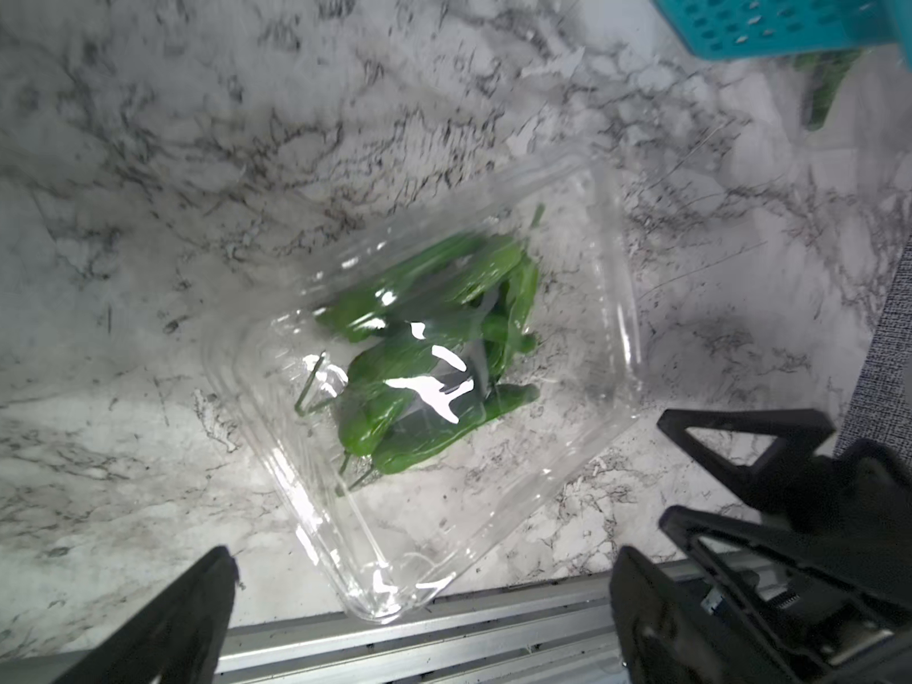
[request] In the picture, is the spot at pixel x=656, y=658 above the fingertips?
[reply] No.
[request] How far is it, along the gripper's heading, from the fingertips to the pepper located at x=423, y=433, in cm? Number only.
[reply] 8.3
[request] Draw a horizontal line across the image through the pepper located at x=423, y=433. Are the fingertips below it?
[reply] Yes.
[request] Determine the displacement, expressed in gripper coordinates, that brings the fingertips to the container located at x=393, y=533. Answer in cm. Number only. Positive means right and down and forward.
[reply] (-1.1, 10.2, 9.0)
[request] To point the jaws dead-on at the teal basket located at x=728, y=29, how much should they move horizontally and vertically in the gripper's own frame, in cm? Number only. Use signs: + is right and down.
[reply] (18.0, -14.2)
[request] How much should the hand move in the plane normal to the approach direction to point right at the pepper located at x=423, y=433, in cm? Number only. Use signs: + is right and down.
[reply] (0.5, 2.8)
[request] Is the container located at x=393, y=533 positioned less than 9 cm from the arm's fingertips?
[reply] No.
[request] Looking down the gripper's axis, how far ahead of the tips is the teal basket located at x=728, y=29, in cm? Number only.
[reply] 21.0
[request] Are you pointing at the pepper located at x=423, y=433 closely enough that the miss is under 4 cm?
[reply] Yes.
